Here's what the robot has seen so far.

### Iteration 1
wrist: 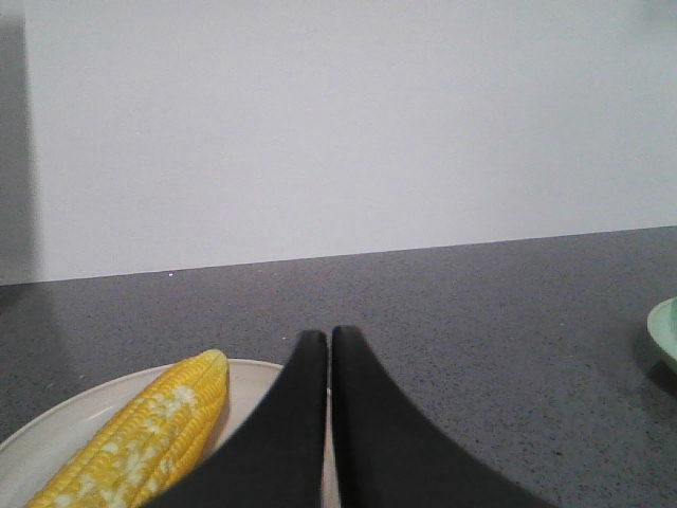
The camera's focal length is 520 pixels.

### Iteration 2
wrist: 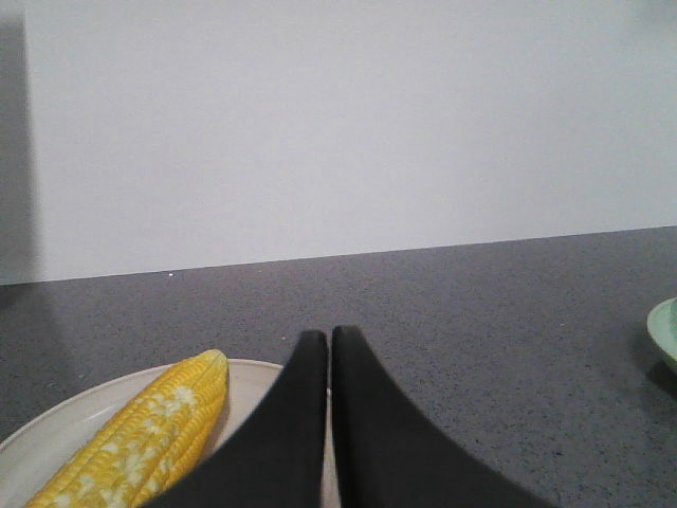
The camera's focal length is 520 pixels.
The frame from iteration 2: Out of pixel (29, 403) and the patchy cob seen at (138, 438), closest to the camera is the patchy cob seen at (138, 438).
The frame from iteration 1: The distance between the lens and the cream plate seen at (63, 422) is 302 mm.
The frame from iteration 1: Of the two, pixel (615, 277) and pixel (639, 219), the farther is pixel (639, 219).
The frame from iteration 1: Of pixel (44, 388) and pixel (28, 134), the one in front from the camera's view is pixel (44, 388).
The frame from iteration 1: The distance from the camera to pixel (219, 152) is 618 mm.
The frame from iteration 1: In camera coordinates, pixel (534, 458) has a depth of 284 mm.
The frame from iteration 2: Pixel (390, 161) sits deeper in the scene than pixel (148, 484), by 415 mm.
